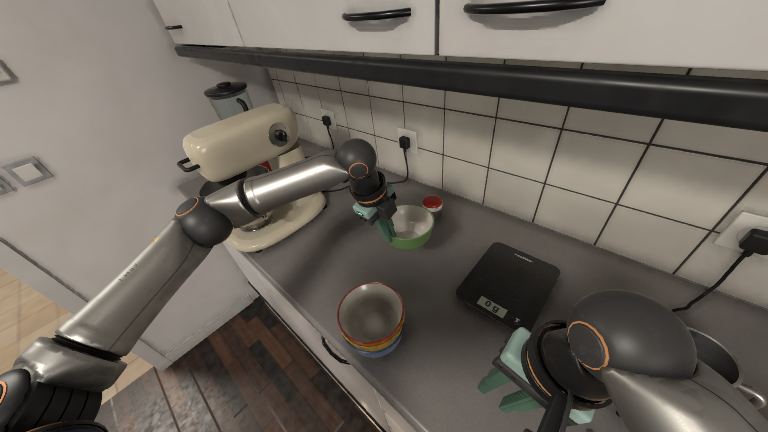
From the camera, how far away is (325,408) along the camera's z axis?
51.33 inches

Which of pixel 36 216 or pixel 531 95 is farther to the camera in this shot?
pixel 36 216

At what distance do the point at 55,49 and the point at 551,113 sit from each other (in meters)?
1.481

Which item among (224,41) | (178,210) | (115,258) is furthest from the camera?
(115,258)

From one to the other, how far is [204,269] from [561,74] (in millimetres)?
1739

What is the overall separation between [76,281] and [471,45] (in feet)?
5.398

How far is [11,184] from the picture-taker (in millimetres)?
913

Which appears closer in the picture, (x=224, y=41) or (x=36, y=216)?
(x=224, y=41)

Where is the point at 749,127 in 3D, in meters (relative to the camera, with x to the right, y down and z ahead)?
(0.301, -0.073, 0.227)

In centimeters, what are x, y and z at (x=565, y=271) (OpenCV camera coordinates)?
(44.7, 13.7, 67.9)

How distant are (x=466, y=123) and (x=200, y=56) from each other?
90.2cm

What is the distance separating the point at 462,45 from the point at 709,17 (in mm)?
215

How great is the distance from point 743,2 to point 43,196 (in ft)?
5.452

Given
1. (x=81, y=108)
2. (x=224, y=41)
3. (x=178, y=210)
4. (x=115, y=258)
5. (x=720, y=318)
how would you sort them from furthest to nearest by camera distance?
(x=115, y=258) → (x=81, y=108) → (x=224, y=41) → (x=720, y=318) → (x=178, y=210)

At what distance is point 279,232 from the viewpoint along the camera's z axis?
86.3 centimetres

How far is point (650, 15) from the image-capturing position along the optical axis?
23.5cm

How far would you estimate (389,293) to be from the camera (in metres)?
0.580

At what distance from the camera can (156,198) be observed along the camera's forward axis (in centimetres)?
122.2

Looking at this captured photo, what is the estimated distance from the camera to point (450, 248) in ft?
2.550

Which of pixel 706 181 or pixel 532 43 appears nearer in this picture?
pixel 532 43

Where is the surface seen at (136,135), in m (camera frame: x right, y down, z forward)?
(-0.985, -0.320, 1.096)

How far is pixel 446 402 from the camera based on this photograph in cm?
49.8

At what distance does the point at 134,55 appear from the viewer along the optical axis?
1011mm
